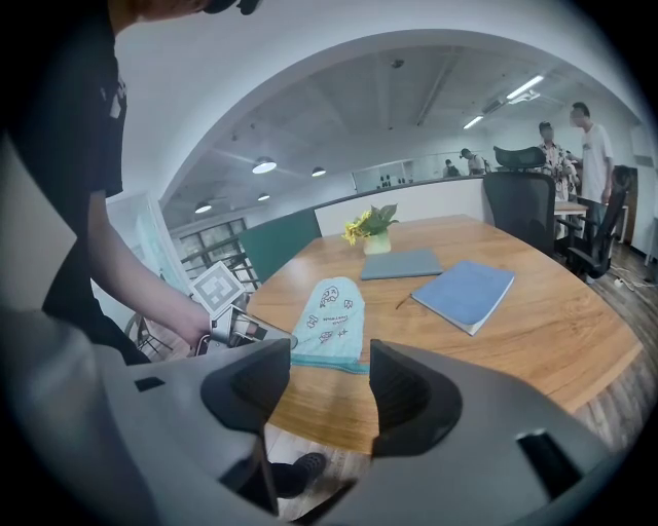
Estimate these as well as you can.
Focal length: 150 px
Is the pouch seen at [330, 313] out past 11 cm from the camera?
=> Yes.
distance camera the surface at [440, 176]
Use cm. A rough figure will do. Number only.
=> 421
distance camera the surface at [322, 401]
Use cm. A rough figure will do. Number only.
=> 17
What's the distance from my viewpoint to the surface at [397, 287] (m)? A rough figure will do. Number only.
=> 0.35
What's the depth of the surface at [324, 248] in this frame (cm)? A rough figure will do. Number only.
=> 82
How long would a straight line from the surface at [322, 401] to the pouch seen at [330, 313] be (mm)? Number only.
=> 146
